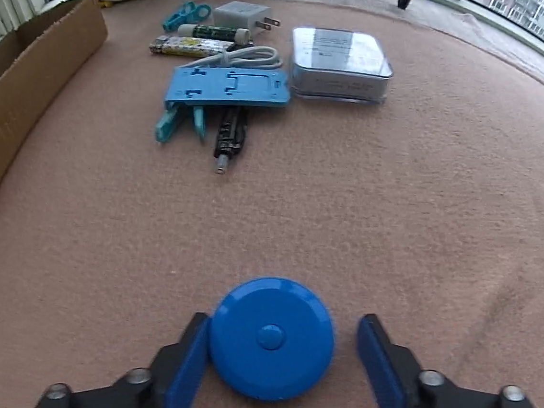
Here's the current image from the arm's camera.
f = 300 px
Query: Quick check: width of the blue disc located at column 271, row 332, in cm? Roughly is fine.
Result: I'd estimate 5 centimeters.
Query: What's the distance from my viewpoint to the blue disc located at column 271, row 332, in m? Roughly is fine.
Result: The camera is 0.11 meters from the blue disc located at column 271, row 332.
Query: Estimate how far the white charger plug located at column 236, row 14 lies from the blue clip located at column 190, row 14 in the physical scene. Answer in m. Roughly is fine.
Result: It comes to 0.06 meters.
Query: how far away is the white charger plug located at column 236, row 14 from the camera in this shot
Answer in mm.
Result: Maybe 207 millimeters.
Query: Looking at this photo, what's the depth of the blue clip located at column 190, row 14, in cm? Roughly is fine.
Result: Roughly 23 centimeters.
